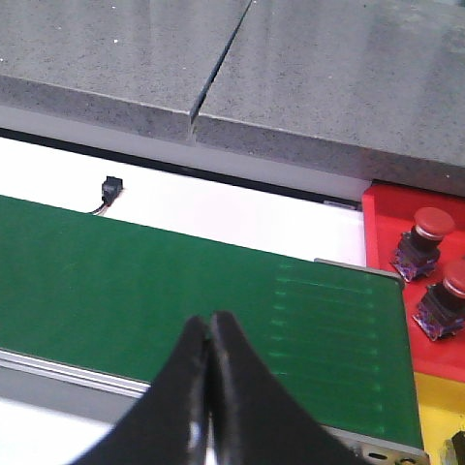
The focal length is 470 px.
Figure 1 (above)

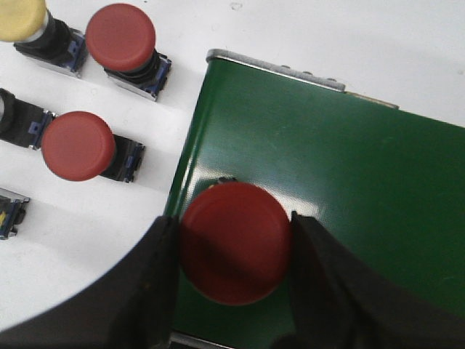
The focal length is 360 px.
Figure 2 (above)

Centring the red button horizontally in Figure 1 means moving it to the left.
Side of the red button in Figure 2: left.
